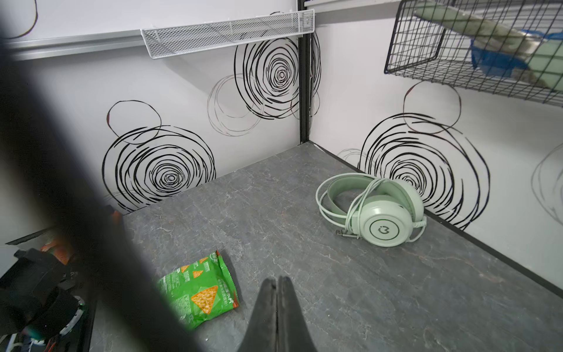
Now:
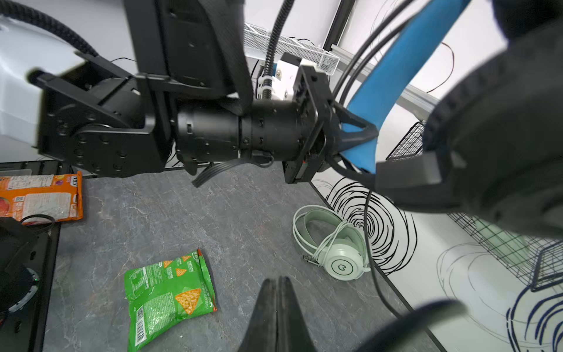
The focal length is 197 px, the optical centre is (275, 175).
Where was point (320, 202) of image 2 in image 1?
[348, 172]
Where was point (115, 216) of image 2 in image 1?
[145, 239]
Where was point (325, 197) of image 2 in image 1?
[356, 165]
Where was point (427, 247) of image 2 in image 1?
[507, 172]
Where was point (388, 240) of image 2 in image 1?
[448, 184]
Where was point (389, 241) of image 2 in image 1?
[450, 184]
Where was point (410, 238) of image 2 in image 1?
[478, 170]
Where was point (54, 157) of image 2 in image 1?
moved
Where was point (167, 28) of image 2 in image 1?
moved
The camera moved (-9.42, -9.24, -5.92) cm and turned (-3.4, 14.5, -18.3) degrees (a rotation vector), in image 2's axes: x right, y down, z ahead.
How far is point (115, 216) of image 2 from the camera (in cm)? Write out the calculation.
Same point in image 1: (145, 239)
Lens distortion: small
Corrected for the turn = (145, 239) rotated by (3.4, -14.5, 18.3) degrees = (43, 178)
Shift in x = 43 − 115 = -72 px
Pixels from centre = 43 − 275 = -232 px
Depth = (focal length × move right − pixels from centre × move ahead) / shift = (197 × (-9.42) − (-232) × (-5.92)) / (-72) = (-1855.74 − 1373.44) / (-72) = -3229.18 / (-72) = 44.8 cm
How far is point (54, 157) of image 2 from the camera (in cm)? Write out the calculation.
Same point in image 1: it moved, so can't triangulate
Depth by eye ≈ 14.1 cm
